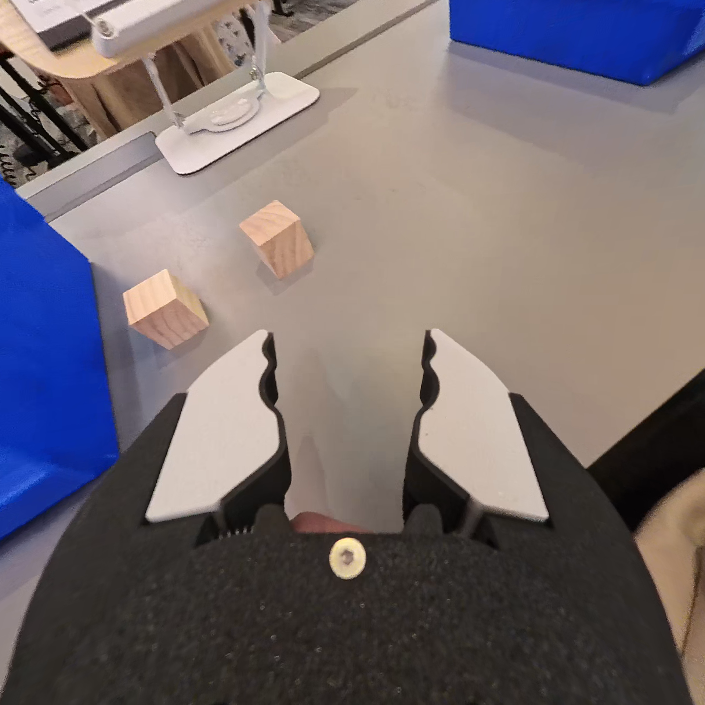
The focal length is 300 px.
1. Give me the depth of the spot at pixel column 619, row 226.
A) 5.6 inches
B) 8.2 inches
B
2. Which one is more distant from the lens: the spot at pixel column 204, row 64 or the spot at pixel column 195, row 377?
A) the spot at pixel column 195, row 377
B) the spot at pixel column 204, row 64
B
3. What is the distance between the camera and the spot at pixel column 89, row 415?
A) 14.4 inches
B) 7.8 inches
B
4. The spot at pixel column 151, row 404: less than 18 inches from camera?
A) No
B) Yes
B
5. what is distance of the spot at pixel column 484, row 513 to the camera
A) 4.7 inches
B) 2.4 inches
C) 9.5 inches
B
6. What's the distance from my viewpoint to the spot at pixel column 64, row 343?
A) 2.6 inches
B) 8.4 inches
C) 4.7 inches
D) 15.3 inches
B
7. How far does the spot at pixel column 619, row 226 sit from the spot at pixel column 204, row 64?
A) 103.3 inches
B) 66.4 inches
B
